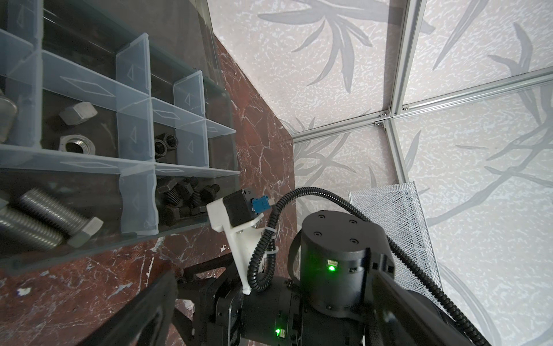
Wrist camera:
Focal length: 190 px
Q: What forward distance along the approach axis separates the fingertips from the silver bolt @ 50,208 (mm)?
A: 59
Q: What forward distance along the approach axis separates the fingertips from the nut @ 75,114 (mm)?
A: 106
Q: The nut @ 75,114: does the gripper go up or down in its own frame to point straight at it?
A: up
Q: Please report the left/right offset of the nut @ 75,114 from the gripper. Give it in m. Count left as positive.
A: 0.165
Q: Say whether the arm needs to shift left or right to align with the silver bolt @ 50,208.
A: left
